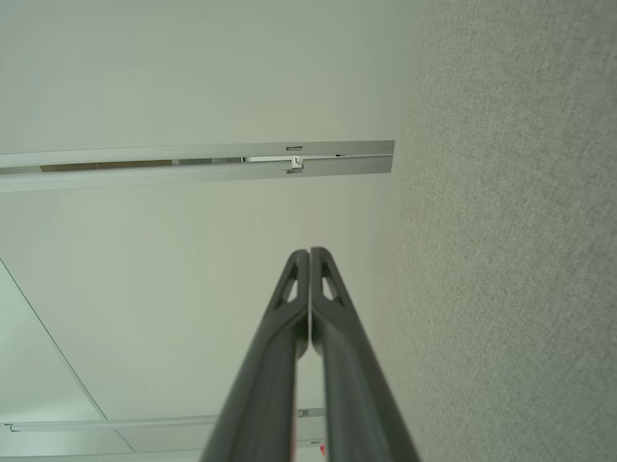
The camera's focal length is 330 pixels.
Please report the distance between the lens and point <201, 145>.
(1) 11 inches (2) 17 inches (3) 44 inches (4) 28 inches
4
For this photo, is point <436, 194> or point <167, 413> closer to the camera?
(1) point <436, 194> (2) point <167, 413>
1
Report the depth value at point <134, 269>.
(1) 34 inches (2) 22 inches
1
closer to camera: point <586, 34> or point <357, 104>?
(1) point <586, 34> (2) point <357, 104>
1
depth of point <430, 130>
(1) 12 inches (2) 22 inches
1
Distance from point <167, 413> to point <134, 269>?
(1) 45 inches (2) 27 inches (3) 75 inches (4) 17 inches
2
